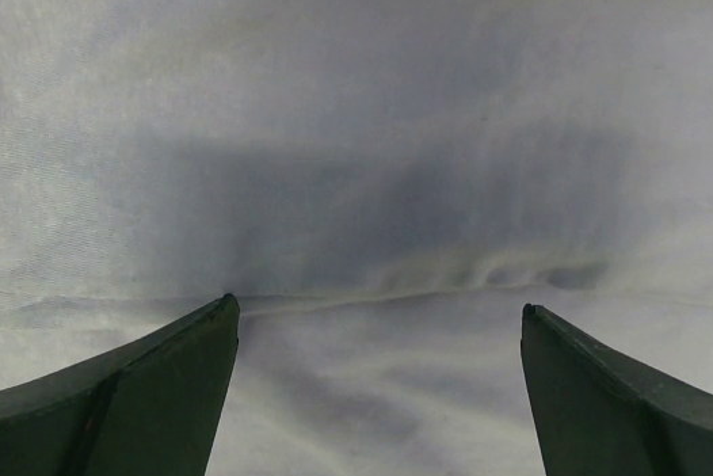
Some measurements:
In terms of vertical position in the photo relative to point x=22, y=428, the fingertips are further up.
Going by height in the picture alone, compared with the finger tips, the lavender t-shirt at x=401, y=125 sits higher.
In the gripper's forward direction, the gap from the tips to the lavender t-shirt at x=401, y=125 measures 3.8 cm.
